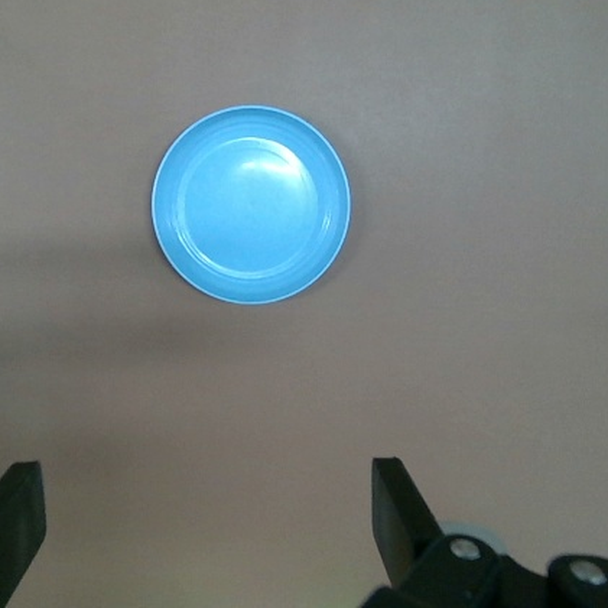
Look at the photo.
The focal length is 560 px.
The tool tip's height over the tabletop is 16.8 inches.
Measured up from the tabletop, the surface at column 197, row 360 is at 0.0 inches.
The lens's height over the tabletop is 22.8 inches.
